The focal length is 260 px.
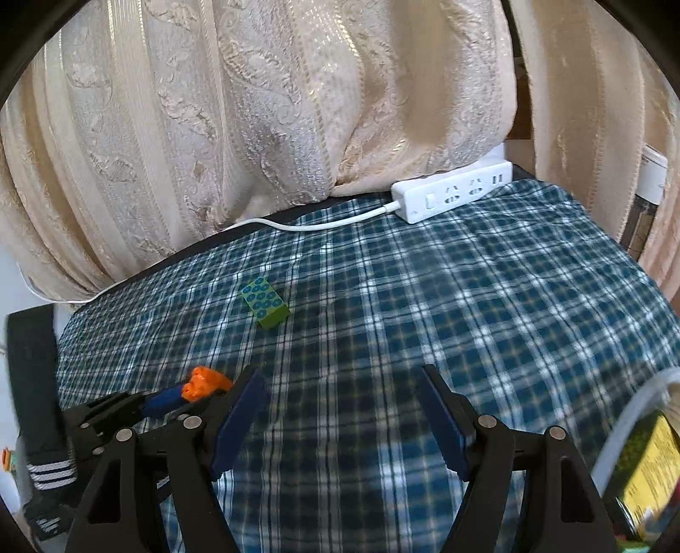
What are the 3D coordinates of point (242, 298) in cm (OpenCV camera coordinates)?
(-10.8, -0.1, 27.1)

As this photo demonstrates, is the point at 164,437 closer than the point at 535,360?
Yes

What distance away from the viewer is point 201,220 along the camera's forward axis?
1.259ft

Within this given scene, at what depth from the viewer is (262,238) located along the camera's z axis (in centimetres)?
35.7

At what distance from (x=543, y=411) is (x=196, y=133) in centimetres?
47.7

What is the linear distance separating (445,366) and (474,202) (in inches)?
9.24

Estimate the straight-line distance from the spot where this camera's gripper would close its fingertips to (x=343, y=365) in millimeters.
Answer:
56

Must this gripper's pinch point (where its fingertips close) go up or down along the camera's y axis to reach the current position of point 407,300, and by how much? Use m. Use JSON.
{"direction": "up", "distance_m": 0.036}

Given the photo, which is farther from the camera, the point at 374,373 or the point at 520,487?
the point at 374,373

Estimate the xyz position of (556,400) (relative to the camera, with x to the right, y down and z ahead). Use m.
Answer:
(0.137, 0.064, 0.116)

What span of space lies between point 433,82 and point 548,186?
0.701 ft

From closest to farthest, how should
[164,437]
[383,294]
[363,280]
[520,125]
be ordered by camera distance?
[164,437]
[383,294]
[363,280]
[520,125]

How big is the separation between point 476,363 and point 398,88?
0.34 meters

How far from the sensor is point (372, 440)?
0.14 m

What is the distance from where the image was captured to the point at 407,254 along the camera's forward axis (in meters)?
0.25

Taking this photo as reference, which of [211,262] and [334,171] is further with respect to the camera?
[211,262]

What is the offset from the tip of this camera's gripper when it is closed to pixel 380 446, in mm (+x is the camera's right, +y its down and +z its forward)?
(22, 51, 8)

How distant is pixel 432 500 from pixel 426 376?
79mm

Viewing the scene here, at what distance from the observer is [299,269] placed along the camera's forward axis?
277 millimetres

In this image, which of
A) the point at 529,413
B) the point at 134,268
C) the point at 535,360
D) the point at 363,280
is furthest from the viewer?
the point at 134,268

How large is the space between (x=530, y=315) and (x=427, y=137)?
215 millimetres

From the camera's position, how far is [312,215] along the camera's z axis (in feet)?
1.17

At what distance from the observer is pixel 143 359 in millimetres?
246

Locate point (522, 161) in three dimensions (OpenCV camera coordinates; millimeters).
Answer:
(311, -238, 324)

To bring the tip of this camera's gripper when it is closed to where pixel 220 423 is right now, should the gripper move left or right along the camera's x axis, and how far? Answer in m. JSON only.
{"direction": "left", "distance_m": 0.040}

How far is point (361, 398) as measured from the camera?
16.3 cm

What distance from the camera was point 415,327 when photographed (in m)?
0.19
